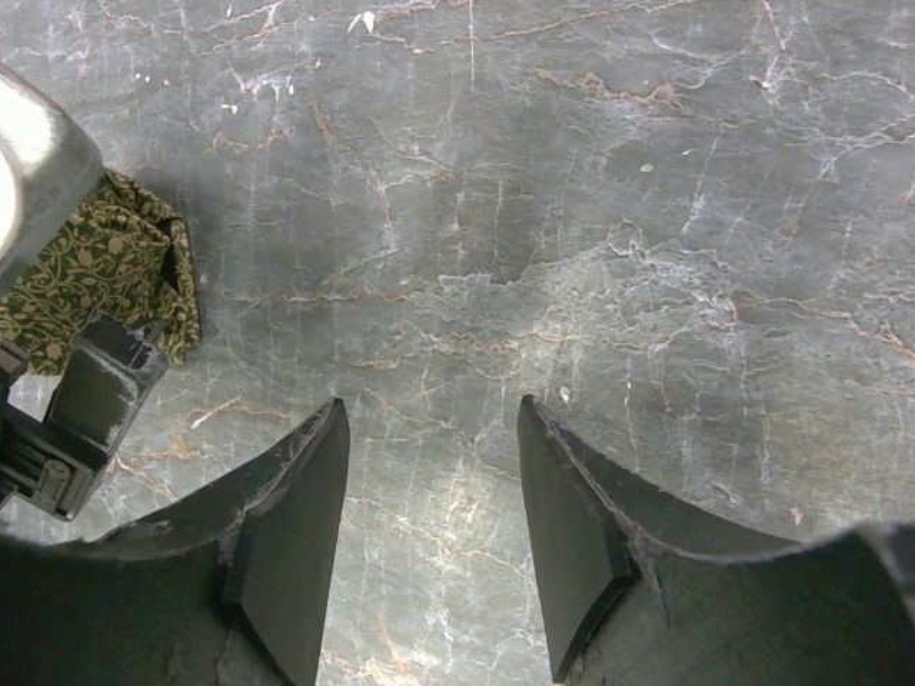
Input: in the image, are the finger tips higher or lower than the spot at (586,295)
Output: The finger tips are lower in the image.
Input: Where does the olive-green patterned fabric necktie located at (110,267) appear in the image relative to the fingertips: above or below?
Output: The olive-green patterned fabric necktie located at (110,267) appears above the fingertips in the image.
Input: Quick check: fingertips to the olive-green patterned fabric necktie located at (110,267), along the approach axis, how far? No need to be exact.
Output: 4 in along the approach axis.
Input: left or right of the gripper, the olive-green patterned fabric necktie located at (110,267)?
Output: left
